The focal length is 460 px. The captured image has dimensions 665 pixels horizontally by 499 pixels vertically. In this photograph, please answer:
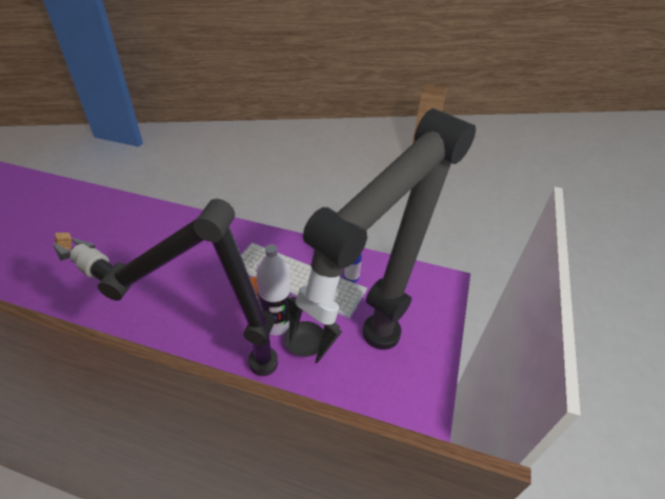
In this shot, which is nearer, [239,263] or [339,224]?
[339,224]

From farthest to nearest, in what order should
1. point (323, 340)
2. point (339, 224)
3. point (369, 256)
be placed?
point (369, 256)
point (323, 340)
point (339, 224)

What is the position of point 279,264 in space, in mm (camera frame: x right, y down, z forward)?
(-135, 39, 1155)

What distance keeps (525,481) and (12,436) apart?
1486 millimetres

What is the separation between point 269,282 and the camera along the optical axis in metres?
1.159

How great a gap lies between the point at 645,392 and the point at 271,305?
6.706ft

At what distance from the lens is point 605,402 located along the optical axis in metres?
2.209

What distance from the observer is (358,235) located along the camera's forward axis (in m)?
0.836

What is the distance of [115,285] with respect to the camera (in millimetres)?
994

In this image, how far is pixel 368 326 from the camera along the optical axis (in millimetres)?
1317

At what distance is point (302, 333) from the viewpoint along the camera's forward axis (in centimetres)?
132.5

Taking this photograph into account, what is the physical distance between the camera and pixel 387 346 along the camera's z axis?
1291 millimetres

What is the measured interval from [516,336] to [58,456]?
4.577ft

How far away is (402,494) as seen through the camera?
0.713 meters

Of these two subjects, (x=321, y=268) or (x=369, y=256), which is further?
(x=369, y=256)

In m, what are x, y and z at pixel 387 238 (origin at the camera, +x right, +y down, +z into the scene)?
(0.355, -0.070, 2.961)

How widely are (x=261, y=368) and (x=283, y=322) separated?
0.498 ft

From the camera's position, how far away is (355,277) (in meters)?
1.465

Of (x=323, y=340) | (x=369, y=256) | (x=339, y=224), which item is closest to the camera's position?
(x=339, y=224)

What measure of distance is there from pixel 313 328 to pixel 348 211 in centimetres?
56.5

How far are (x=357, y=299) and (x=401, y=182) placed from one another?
1.979 ft

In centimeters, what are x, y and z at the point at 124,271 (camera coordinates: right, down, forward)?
(-46.1, 4.8, 99.0)
